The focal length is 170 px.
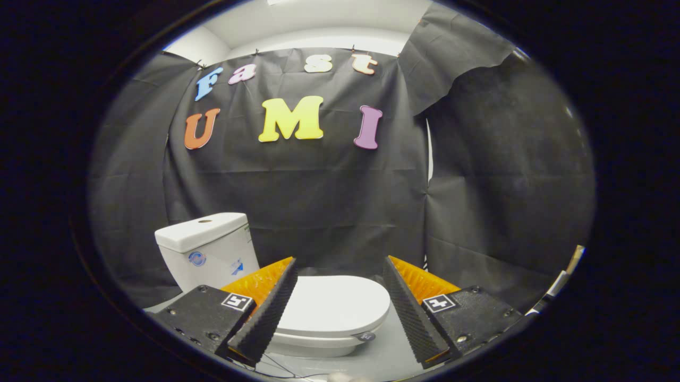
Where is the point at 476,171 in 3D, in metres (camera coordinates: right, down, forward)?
(0.560, -0.109, 0.559)

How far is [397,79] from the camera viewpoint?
965 millimetres

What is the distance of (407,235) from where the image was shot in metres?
1.03

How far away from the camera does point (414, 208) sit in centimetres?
101.4

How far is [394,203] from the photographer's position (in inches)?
42.25

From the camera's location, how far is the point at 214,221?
42.1 cm

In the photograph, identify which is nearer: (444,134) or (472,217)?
(472,217)

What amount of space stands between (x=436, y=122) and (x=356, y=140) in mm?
509

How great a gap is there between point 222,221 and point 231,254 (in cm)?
12.3

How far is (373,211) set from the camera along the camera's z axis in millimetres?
1100

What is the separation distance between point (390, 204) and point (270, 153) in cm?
84.4

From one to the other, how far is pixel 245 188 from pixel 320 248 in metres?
0.66

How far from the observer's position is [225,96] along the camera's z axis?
81.7 cm

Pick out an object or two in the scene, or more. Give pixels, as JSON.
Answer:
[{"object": "cistern", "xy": [204, 249]}]

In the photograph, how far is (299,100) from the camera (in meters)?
0.93

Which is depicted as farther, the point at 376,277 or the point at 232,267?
the point at 376,277

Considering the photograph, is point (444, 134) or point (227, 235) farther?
point (444, 134)

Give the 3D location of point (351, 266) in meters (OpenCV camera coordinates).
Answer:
(0.050, 0.598, 1.115)
